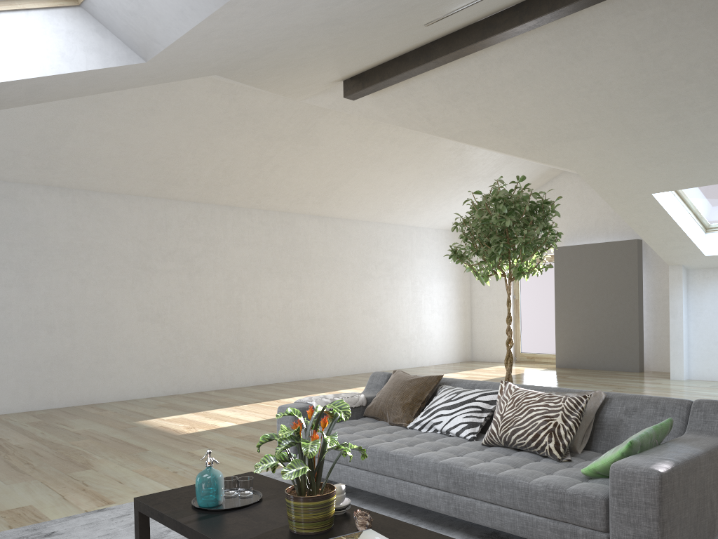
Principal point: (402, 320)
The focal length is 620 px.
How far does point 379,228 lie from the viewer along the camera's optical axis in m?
11.6

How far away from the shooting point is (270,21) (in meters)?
3.23

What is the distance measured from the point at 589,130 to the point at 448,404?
4280mm

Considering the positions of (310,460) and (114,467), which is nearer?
(310,460)

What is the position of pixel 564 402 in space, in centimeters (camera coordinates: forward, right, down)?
(309, 81, 40)

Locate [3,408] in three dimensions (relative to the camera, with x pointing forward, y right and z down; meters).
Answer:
(7.40, -4.73, 1.04)

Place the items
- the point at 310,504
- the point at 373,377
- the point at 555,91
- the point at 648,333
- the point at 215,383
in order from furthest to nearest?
the point at 648,333
the point at 215,383
the point at 555,91
the point at 373,377
the point at 310,504

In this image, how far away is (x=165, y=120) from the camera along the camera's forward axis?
717 centimetres

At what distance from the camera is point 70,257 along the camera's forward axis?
791 cm

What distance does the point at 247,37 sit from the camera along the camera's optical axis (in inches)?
135

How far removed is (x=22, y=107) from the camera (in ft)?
20.9

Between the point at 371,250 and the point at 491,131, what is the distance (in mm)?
4688

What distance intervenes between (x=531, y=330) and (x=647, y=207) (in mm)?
5015

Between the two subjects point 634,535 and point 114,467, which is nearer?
point 634,535

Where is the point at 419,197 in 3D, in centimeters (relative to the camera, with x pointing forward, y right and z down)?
(1105, 31, -219)

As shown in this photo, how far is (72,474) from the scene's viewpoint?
4531 mm

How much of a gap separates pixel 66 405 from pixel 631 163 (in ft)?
24.5

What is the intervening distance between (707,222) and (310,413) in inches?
313

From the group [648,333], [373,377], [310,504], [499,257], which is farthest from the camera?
[648,333]

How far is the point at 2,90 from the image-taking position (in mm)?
2981

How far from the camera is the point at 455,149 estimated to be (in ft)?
32.0

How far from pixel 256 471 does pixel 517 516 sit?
1168 mm
